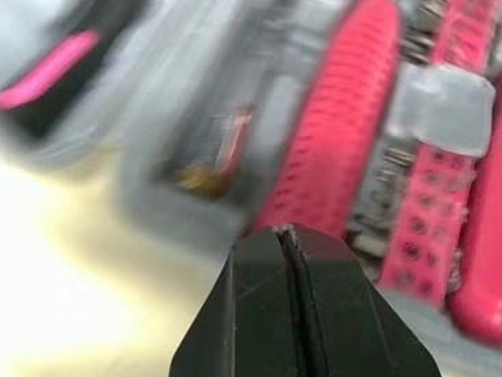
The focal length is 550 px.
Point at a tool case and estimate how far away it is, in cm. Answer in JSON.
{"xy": [151, 102], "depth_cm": 15.0}
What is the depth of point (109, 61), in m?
0.15
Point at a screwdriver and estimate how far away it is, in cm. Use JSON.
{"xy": [344, 106], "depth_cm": 15.0}
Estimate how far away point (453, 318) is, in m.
0.12
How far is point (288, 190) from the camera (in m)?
0.14
